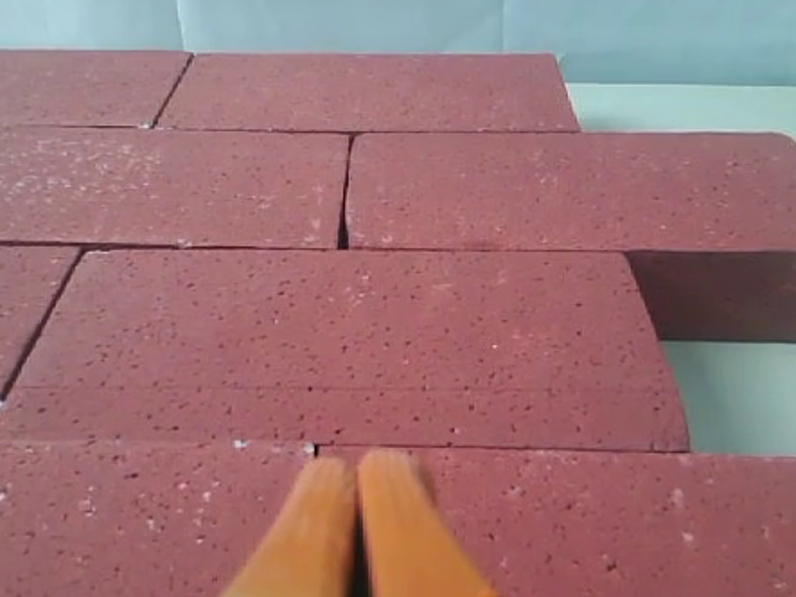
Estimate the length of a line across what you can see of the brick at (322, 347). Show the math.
True size ≈ 23.5 cm
Opposite edges: (38, 342), (661, 353)
Size in the image = √((661 − 38)² + (353 − 342)²) = 623 px
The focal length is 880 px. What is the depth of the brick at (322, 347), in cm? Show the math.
Depth = focal length × true size / size in the image = 880 × 23.5 / 623 = 33.2 cm
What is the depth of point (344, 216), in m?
0.42
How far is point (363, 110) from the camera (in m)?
0.51
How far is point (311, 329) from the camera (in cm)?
34.4
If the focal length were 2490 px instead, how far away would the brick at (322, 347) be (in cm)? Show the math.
Depth = focal length × true size / size in the image = 2490 × 23.5 / 623 = 93.9 cm
